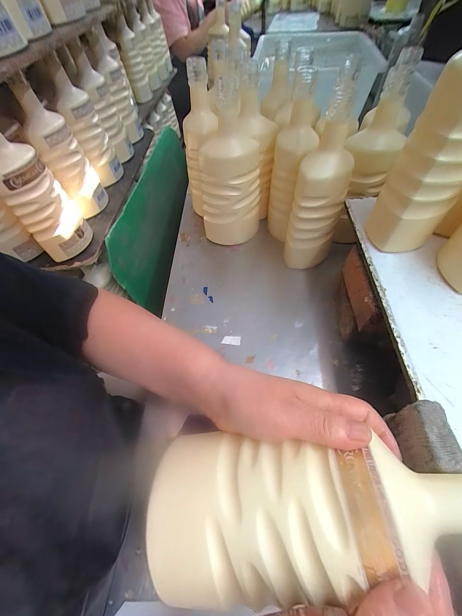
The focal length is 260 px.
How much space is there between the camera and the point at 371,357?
37.2cm

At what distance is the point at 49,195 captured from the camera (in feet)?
1.412

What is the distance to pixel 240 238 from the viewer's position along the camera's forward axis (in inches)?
20.44

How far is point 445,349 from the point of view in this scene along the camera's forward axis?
9.88 inches

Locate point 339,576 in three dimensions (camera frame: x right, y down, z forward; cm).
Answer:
(6.1, 15.1, 14.8)

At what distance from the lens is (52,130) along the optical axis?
17.59 inches

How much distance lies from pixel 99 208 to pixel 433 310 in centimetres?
62.7

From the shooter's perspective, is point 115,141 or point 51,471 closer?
point 51,471

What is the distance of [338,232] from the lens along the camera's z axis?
494 mm

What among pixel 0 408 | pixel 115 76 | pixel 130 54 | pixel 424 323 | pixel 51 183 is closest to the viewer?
pixel 0 408

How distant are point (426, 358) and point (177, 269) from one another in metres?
0.399

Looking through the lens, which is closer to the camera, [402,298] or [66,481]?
[66,481]

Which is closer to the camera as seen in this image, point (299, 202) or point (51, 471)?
point (51, 471)

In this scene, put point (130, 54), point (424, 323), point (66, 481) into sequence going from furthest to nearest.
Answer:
1. point (130, 54)
2. point (424, 323)
3. point (66, 481)

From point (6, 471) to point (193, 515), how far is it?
0.129 metres

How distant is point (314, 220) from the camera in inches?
15.67

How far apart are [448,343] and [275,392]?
0.623 feet

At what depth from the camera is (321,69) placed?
546 millimetres

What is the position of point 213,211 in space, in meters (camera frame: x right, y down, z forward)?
(-0.032, -0.174, 0.472)

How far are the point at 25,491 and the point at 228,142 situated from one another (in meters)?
0.442

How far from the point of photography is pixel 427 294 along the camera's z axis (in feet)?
0.949

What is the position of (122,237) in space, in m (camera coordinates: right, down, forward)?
(-0.250, -0.161, 0.600)

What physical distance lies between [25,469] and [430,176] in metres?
0.417
